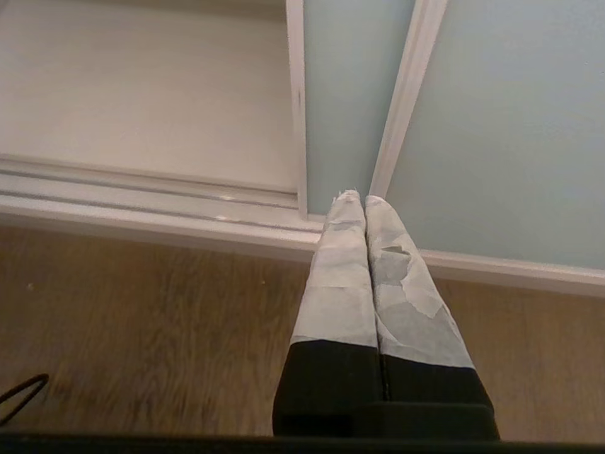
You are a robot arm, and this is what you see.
Q1. Is the surface at (380,65) nearer to the point the photo was taken from than the surface at (382,172)? Return a boolean.
A1. true

Q2. Pick the farther one: the surface at (466,44) or the surface at (39,70).
A2. surface at (39,70)

Q3. Camera distance of the surface at (518,244)? Measure in cm. Digits only.
A3. 63.5

Q4. Estimate how far from the lens the surface at (235,186) is. Measure in cm. Digits only.
A4. 74.3

Q5. What distance is the surface at (391,48) from the camera at? Measure in cm. Digits only.
A5. 35.9

Q6. How far apart are the surface at (382,172) and the surface at (380,65) in real space, point to point? Measure in cm. Digits only.
A6. 14.0

